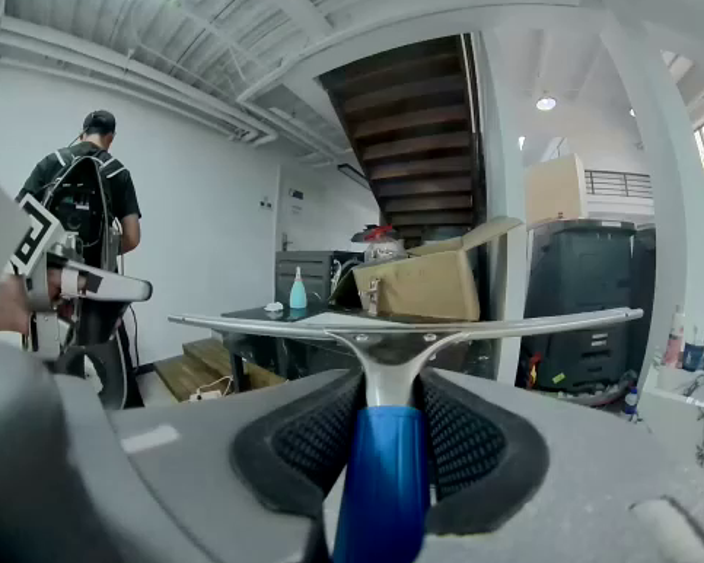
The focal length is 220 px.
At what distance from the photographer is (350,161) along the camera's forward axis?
3.072 meters

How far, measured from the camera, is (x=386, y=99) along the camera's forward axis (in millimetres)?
1534

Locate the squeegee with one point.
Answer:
(407, 325)

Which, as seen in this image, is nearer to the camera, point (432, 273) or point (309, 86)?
point (432, 273)

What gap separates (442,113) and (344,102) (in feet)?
3.029

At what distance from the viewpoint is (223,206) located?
7.546ft

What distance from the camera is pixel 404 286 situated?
0.941 m

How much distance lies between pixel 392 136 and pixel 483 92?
3.101ft

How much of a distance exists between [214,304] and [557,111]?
26.067 ft

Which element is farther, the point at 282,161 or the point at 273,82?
the point at 282,161

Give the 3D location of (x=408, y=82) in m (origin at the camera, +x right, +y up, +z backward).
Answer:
(0.414, 1.691, -1.409)

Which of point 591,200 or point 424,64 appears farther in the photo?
point 591,200

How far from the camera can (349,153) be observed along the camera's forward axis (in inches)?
112.83

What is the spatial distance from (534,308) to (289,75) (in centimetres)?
242.4

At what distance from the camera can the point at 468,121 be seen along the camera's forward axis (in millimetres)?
1432

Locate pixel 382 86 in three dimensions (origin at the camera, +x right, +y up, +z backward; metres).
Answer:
(0.200, 1.694, -1.504)

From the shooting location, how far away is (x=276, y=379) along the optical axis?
150.5 centimetres

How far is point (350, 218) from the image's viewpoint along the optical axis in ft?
13.778
